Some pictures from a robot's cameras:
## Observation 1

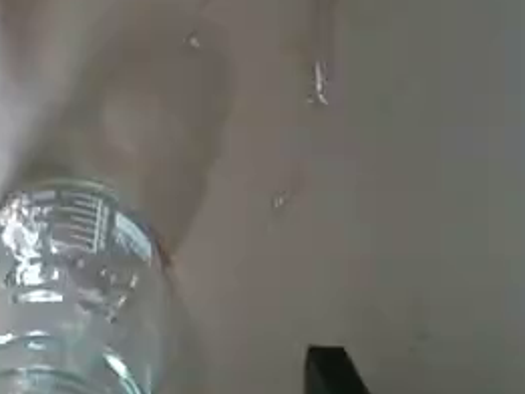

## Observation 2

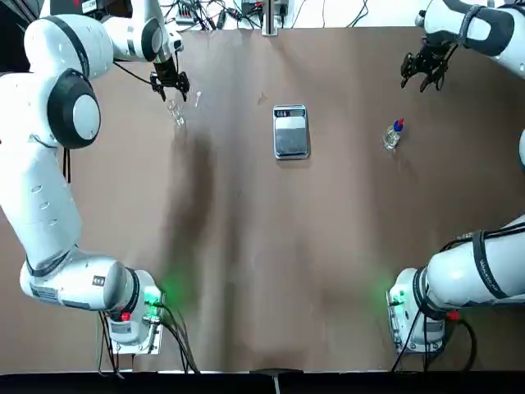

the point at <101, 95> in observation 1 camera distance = 22 cm.
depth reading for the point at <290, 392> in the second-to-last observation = 27 cm.
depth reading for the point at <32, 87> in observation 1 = 21 cm.
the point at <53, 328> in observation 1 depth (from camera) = 17 cm.
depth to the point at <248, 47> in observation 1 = 22 cm.
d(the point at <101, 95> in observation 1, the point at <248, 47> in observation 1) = 4 cm.
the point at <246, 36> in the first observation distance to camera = 21 cm.
